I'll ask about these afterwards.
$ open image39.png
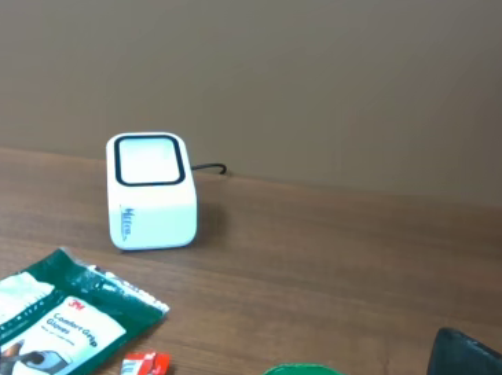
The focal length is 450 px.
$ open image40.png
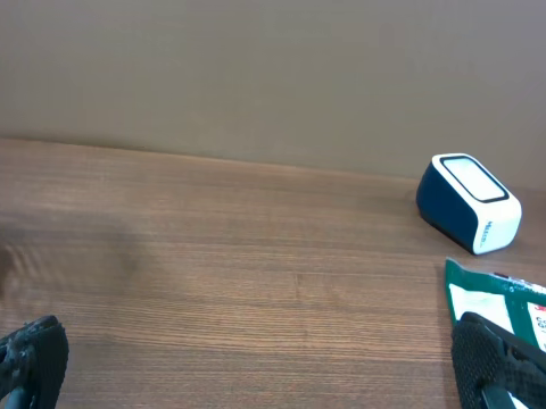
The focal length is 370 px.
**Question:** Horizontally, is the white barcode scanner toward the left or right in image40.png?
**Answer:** Right

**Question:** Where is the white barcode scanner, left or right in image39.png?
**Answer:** Left

